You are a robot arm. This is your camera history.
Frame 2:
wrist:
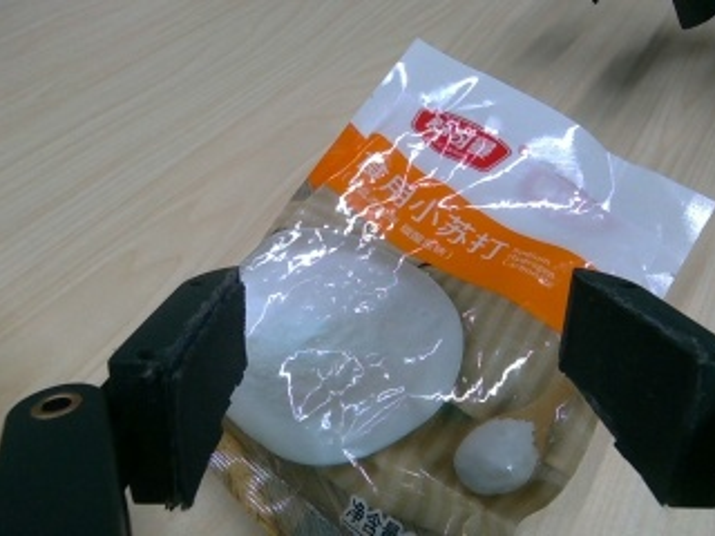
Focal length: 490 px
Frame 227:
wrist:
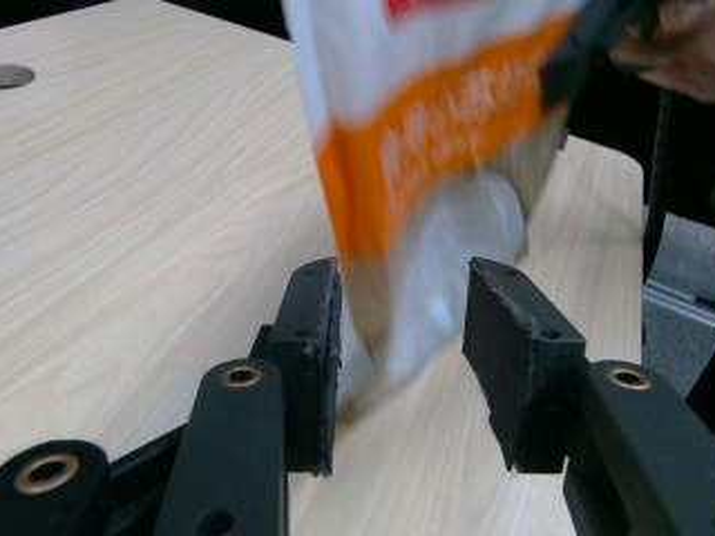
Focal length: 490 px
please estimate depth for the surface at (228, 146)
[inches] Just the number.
14.6
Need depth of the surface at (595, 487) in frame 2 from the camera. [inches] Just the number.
6.3
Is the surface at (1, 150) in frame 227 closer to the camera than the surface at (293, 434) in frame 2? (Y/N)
N
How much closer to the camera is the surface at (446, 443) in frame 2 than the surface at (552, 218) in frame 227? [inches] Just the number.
8.6
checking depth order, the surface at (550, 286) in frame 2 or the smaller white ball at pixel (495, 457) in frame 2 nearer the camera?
smaller white ball at pixel (495, 457) in frame 2
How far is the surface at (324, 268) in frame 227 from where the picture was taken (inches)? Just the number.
4.2
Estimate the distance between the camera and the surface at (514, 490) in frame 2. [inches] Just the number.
5.6
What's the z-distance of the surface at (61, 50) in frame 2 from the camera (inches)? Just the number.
14.1
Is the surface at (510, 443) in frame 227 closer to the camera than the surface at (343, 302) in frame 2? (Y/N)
Y
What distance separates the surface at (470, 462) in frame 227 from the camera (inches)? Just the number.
8.5
